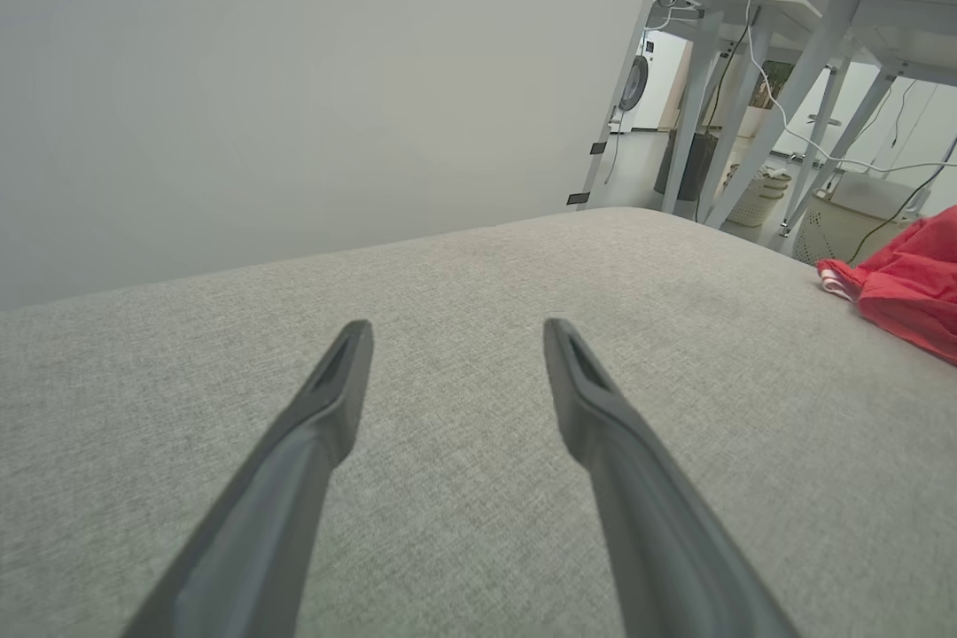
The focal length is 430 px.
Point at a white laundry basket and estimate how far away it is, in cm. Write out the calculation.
Location: (764, 193)
Edge pixels: (742, 224), (777, 175)
Size in pixels = sqrt((777 - 742)**2 + (224 - 175)**2) = 60 px
Actual size ~ 21.7 cm
Depth = focal length * actual size / size in pixels = 430 * 21.7 / 60 = 155.5 cm
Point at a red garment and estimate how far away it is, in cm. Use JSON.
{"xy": [921, 291], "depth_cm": 30.4}
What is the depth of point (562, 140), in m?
0.712
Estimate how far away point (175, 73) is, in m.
0.374
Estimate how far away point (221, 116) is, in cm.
41.2
